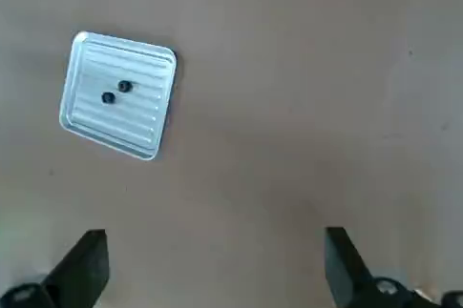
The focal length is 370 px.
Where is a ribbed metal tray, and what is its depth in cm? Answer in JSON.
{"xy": [127, 125], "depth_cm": 67.2}
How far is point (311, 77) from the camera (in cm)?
52.9
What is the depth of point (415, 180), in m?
0.46
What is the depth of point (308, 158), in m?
0.53
